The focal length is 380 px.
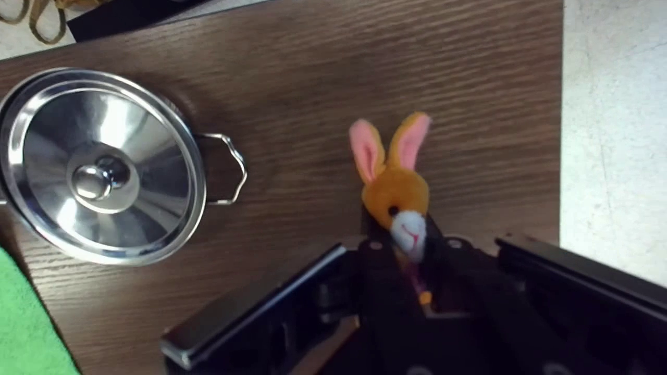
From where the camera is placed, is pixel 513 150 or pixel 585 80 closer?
pixel 513 150

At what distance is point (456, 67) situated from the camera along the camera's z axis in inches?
7.46

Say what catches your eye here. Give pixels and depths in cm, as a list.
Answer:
- plush rabbit doll (394,194): 15.1 cm

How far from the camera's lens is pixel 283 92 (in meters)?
0.20

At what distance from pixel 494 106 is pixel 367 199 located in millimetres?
91

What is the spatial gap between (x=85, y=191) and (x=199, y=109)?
67 mm

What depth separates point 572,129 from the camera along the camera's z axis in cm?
84.6

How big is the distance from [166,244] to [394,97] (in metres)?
0.14

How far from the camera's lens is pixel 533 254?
120 mm

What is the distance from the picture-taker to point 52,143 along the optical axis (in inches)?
7.21

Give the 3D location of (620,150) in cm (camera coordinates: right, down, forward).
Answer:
(63.8, -8.7, 85.3)

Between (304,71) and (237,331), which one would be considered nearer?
(237,331)

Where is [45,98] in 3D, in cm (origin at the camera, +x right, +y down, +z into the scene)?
(-13.2, -4.2, 17.6)

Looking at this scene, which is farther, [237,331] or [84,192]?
[84,192]

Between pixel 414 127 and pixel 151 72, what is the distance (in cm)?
13.9

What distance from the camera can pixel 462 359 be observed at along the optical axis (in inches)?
3.08

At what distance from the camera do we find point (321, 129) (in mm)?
203

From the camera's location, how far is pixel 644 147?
2.785ft
